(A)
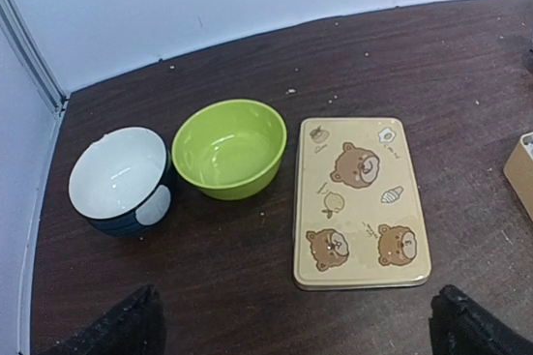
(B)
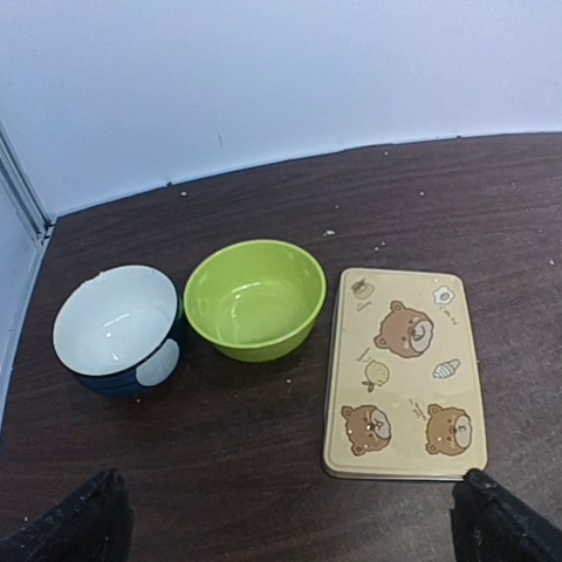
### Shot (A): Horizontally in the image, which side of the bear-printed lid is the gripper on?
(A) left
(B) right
A

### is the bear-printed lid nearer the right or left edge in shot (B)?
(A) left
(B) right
B

